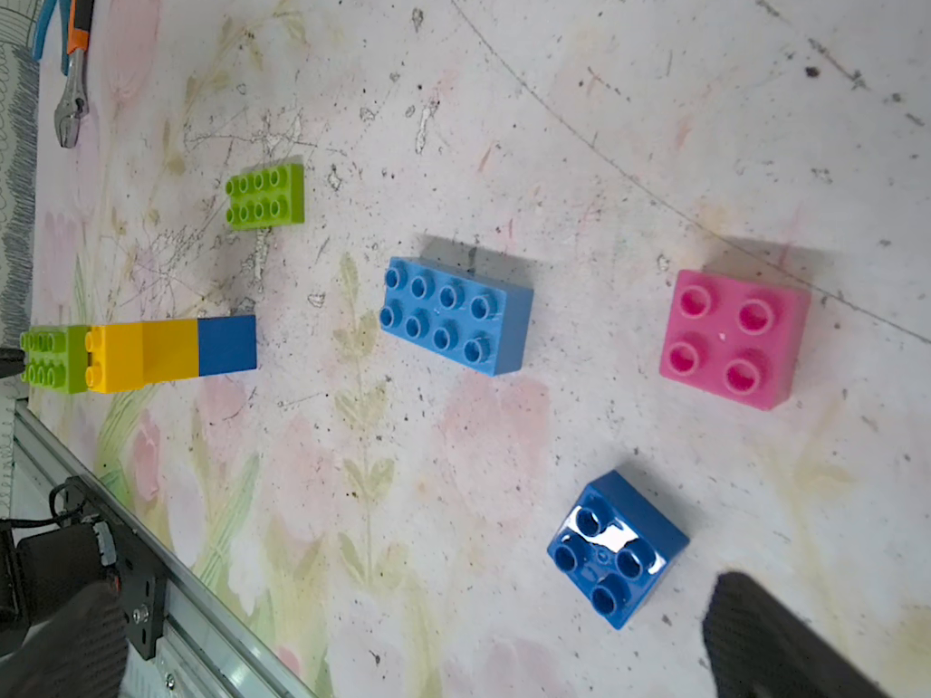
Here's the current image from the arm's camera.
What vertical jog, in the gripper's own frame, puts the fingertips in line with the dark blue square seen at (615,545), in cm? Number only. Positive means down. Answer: 7.7
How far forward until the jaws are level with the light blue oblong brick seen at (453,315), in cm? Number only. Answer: 15.0
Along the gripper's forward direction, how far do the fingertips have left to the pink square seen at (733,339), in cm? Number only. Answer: 8.7
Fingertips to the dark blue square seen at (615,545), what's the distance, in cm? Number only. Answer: 12.9
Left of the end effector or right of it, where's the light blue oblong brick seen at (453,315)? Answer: right
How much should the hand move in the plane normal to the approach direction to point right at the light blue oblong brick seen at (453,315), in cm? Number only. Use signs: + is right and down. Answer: (1.7, 3.8)
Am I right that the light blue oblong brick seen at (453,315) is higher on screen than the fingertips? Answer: yes
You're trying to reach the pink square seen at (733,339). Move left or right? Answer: right
